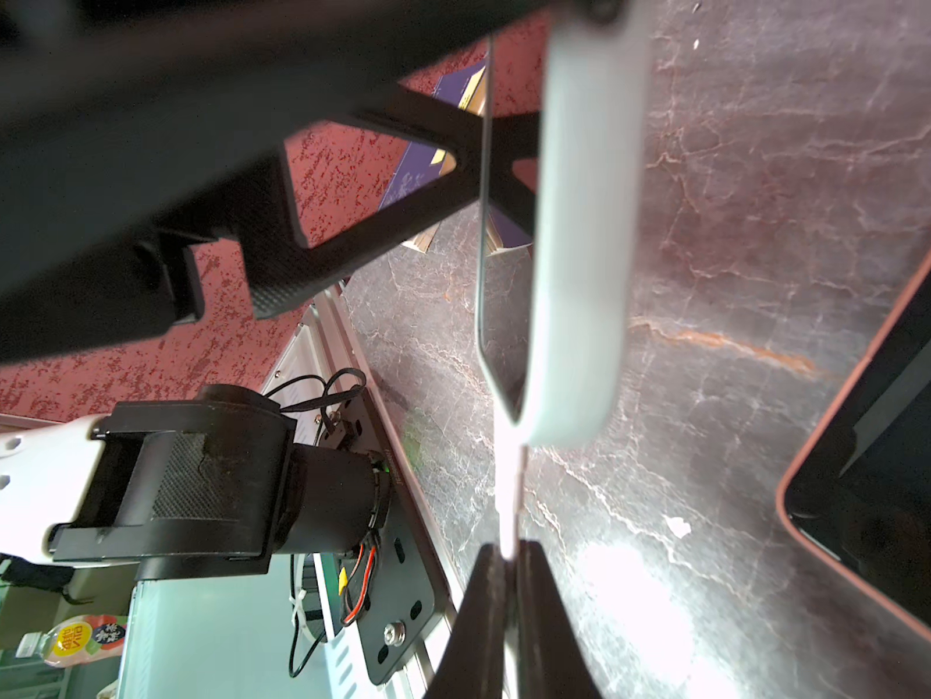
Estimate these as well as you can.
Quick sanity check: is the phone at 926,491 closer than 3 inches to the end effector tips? No.
